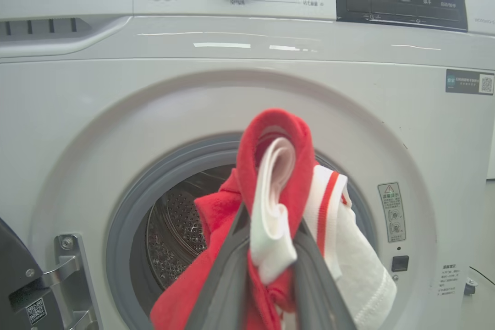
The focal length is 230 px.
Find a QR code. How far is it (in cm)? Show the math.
Position in the image: (470, 83)
Opposite edges: (469, 93), (470, 70)
Size in the image = sqrt((470 - 469)**2 + (93 - 70)**2) = 23 px
True size ~ 2.3 cm
Depth = focal length * true size / size in the image = 230 * 2.3 / 23 = 23.0 cm
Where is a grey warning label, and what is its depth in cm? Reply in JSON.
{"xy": [391, 210], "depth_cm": 24.7}
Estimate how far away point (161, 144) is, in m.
0.20
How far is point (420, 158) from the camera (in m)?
0.22
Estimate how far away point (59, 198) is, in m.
0.20
